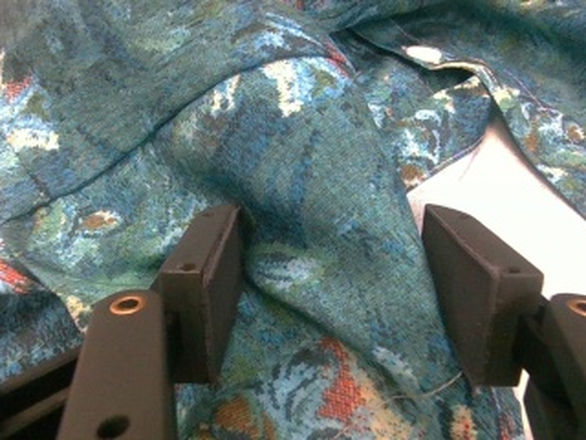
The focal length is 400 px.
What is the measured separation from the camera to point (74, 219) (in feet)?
0.333

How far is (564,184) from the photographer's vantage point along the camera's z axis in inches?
4.55

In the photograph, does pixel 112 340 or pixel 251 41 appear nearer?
pixel 112 340

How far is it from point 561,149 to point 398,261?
7.8cm

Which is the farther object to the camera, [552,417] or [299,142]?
[299,142]

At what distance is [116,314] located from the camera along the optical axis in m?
0.065

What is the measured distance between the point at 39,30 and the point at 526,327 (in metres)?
0.137

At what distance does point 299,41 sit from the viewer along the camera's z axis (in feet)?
0.299

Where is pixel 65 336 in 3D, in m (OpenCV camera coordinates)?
(-0.055, 0.028, 0.095)

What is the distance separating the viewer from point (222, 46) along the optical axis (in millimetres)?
92

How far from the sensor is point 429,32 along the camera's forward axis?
0.158 m

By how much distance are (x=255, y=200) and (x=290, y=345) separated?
0.034 meters

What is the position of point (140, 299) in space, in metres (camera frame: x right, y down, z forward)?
(-0.027, 0.014, 0.069)

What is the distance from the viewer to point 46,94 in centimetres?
11.2

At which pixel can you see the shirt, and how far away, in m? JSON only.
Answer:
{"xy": [319, 165], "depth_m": 0.086}

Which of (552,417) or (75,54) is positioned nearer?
(552,417)

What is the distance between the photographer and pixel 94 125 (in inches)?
4.12

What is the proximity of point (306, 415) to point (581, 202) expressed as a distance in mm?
107
